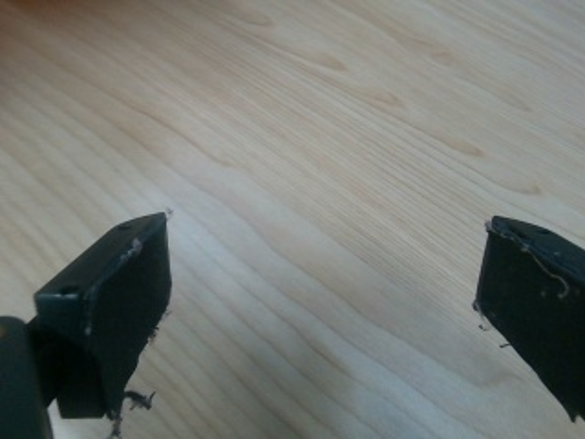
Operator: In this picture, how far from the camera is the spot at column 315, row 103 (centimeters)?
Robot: ~19.8 centimeters.
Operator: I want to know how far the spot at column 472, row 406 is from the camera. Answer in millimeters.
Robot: ~136 millimeters.
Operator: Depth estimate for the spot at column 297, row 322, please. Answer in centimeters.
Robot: ~13.8 centimeters.
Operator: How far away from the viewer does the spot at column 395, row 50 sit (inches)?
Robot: ~9.3 inches.
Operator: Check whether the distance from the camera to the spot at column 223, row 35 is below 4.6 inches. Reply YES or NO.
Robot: NO.
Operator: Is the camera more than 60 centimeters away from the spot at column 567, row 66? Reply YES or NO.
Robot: NO.
